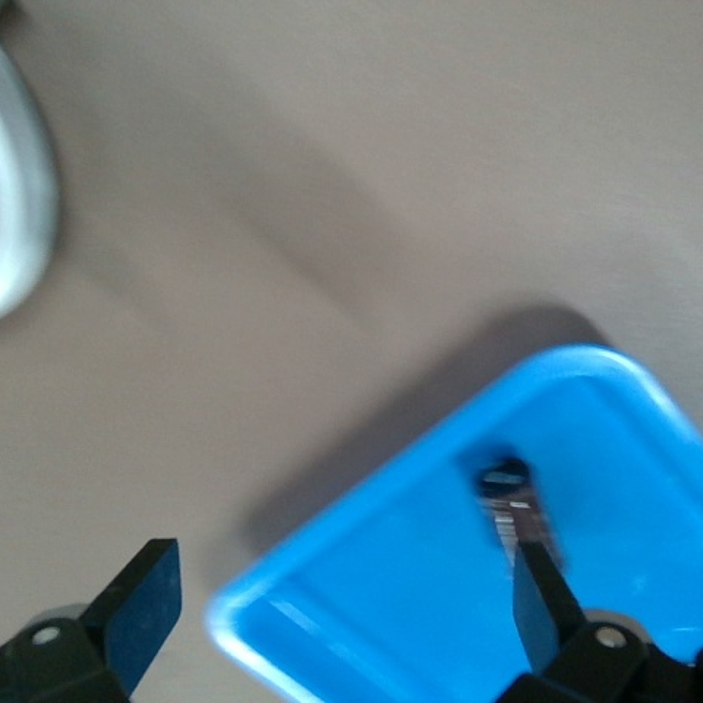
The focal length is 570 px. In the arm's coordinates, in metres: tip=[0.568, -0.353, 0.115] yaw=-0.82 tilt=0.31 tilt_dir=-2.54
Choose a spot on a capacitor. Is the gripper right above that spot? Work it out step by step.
Capacitor: pixel (508, 500)
Going straight down, the gripper lands at: (371, 390)
Offset right in the image ≈ 0.064 m
Offset up in the image ≈ -0.042 m
Image right, in the arm's axes = (cos(yaw), sin(yaw)) = (cos(-0.82), sin(-0.82)) = (0.682, -0.731)
Image up, in the arm's axes = (-sin(yaw), cos(yaw)) = (0.731, 0.682)
Move = offset right × image right + offset up × image up = 0.064 × (0.682, -0.731) + (-0.042) × (0.731, 0.682) = (0.013, -0.075) m
New position = tip + move = (0.568, -0.353) + (0.013, -0.075) = (0.581, -0.428) m
Distance to move = √(0.013² + (-0.075)²) = 0.076 m
Lined up (within 0.02 m)? 0.076 ≥ 0.02, so no
